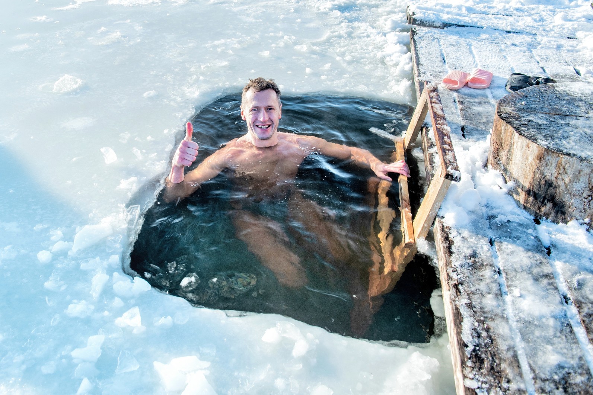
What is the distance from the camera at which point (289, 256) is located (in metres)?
2.71

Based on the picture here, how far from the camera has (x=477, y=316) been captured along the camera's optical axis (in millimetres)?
1880

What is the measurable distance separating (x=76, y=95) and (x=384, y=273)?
3759 mm

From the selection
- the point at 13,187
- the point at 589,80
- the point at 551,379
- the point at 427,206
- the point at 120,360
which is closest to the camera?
the point at 551,379

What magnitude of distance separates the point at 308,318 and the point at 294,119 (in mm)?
2578

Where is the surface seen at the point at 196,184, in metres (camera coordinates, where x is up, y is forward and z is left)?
(0.11, 3.29, 0.82)

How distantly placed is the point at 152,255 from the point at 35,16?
566 centimetres

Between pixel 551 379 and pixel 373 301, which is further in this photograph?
pixel 373 301

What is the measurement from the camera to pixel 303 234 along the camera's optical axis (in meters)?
2.88

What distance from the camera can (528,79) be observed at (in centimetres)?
375

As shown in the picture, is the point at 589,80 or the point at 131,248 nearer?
the point at 131,248

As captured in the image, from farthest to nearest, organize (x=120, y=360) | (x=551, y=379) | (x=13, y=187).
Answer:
(x=13, y=187)
(x=120, y=360)
(x=551, y=379)

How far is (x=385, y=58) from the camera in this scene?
5.30 metres

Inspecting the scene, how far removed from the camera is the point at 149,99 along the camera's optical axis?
4328 millimetres

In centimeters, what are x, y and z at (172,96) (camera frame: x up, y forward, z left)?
(111, 442, 137)

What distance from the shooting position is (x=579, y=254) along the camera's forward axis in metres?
2.15

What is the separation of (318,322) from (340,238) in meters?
0.70

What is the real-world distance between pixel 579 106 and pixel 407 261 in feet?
4.73

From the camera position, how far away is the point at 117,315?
2.24 meters

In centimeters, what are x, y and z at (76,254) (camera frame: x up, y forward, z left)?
(-36, 256, 140)

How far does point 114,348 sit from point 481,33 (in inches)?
214

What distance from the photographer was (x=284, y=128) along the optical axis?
430cm
